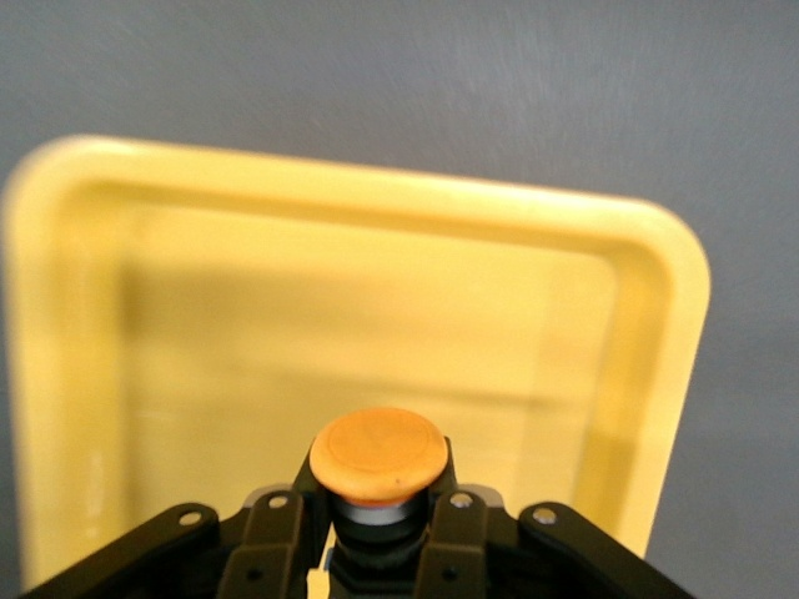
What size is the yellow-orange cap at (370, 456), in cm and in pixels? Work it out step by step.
True size ≈ 3.8 cm
Edge pixels: (310, 456), (447, 456)
Size in the image = 447 - 310 = 137 px
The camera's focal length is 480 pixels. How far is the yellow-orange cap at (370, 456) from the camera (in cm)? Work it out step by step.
Distance from the camera = focal length * true size / size in the image = 480 * 3.8 / 137 = 13.3 cm
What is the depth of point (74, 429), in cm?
20.2
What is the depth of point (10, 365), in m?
0.224
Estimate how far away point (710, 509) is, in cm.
24.2
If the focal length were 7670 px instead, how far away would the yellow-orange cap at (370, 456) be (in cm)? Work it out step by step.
Distance from the camera = focal length * true size / size in the image = 7670 * 3.8 / 137 = 212.7 cm
